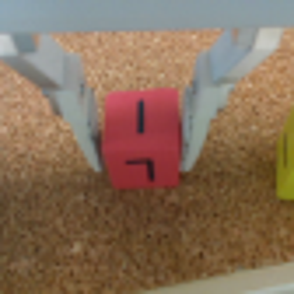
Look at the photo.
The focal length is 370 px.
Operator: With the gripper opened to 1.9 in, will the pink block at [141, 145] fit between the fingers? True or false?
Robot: true
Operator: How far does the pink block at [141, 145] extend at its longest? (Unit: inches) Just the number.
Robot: 1.8
